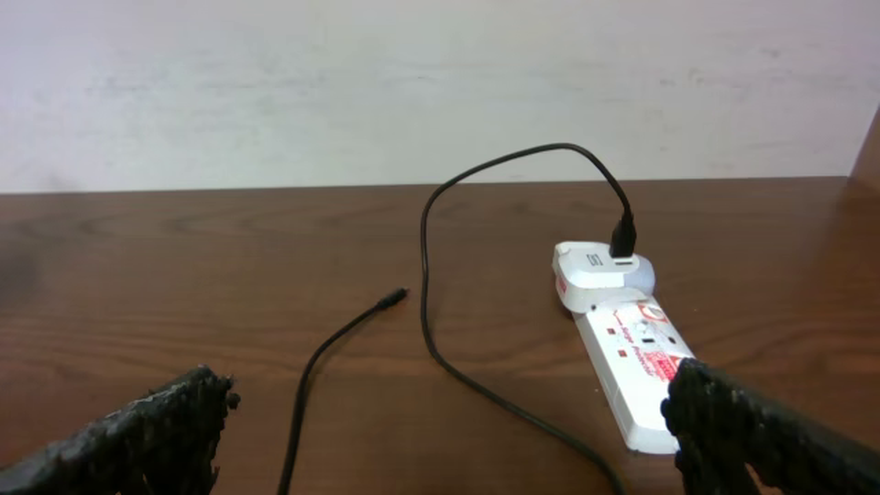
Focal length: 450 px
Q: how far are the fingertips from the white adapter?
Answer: about 10.1 inches
